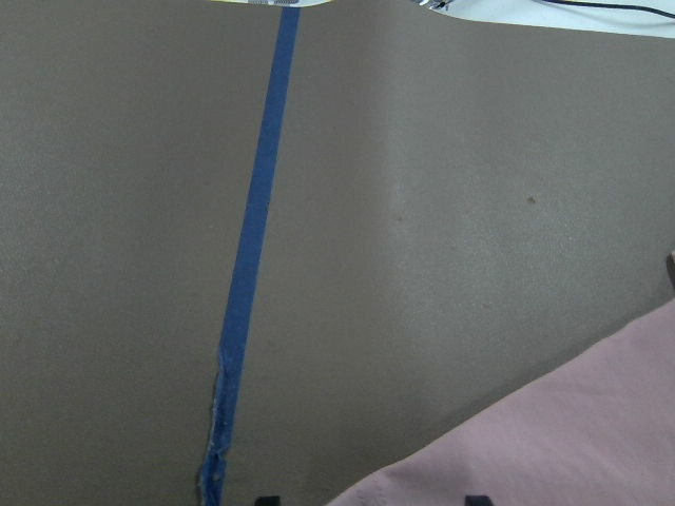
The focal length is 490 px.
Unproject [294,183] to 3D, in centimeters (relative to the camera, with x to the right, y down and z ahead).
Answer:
(-2.0, -3.2, 22.1)

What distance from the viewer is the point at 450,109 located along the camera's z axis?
0.801ft

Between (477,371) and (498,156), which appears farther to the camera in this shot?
(498,156)

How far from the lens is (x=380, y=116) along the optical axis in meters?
0.24

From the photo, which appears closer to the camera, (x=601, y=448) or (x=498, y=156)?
(x=601, y=448)

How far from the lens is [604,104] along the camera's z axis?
249 mm

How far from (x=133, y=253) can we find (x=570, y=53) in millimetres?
245

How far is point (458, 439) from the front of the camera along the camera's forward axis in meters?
0.17

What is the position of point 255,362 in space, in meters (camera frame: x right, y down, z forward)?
(-0.031, 0.040, 0.185)

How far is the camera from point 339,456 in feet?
0.56

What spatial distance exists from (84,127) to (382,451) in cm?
19.7

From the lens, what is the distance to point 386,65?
0.26m

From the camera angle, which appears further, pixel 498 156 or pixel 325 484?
pixel 498 156

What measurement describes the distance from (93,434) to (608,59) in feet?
0.99

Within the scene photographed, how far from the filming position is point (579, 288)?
0.666ft

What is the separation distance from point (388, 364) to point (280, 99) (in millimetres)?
140

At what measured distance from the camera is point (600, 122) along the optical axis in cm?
24.4
